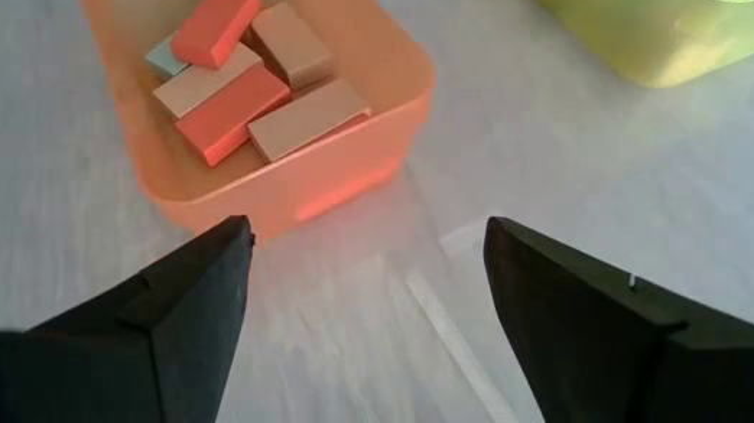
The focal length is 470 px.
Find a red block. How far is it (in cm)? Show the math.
Pixel: (208, 35)
Endpoints: (195, 9), (239, 38)
Size in the image = √((239 - 195)² + (38 - 9)²) = 53 px
True size ≈ 3.2 cm
Depth = focal length · true size / size in the image = 470 · 3.2 / 53 = 28.4 cm
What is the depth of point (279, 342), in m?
0.204
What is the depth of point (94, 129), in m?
0.281
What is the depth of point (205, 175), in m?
0.250
